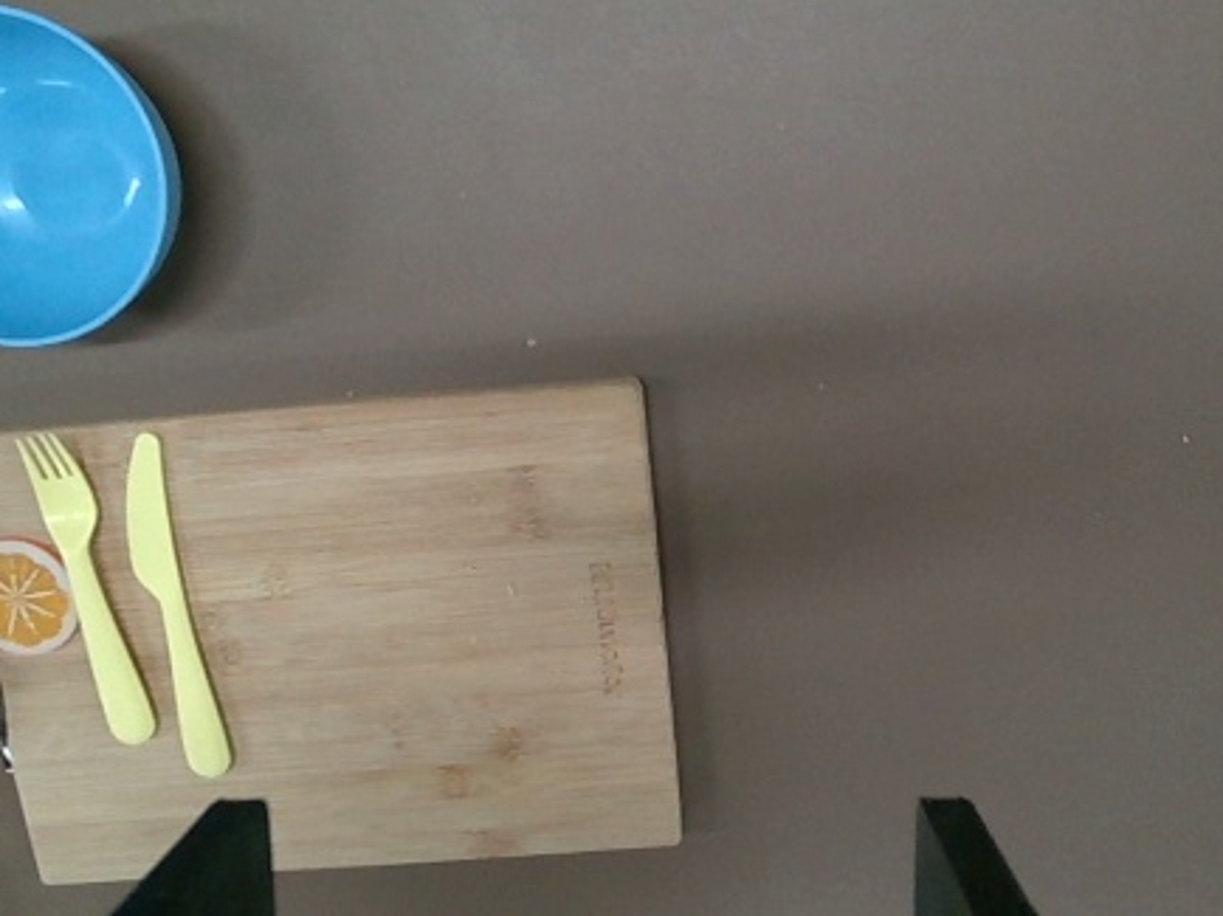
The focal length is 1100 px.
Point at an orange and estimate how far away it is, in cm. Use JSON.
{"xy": [15, 593], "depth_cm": 51.4}
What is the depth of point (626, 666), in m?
0.525
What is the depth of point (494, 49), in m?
0.477
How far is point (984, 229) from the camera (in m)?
0.493
